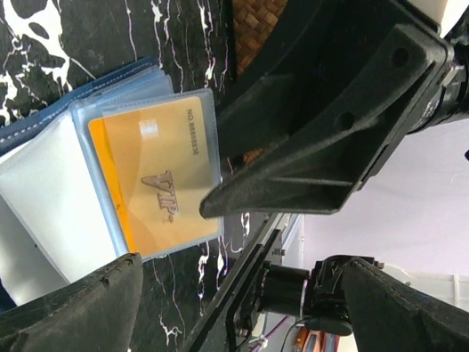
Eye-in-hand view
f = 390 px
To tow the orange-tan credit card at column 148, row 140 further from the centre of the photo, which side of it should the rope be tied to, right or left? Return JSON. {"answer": "left"}
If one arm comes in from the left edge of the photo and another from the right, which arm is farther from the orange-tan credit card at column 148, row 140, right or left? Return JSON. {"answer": "right"}
